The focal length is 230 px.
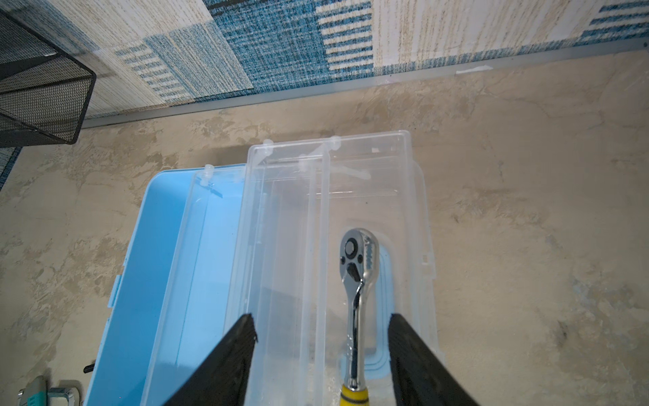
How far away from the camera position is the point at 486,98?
0.944ft

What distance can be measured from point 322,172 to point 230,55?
0.300 m

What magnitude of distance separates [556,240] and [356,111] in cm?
26.2

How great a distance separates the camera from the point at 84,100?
1.205 feet

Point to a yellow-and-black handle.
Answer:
[354,397]

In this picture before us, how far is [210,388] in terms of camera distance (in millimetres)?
61

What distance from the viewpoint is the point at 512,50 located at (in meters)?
0.312

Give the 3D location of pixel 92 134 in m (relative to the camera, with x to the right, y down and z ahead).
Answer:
(-0.477, -0.130, 0.477)

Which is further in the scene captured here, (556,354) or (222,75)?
(222,75)

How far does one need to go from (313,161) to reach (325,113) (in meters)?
0.182

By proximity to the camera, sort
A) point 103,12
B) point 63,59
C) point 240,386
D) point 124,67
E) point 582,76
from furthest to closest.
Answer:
1. point 124,67
2. point 63,59
3. point 103,12
4. point 582,76
5. point 240,386

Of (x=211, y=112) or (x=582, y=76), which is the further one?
(x=211, y=112)

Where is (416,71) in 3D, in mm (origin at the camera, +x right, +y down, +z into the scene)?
(143, -179, 339)

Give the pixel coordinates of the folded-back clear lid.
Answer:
(414, 196)

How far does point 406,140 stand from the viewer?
0.160 meters

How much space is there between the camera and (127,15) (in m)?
0.320

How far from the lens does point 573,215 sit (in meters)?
0.228

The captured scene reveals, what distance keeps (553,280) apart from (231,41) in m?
0.476

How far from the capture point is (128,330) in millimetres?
254
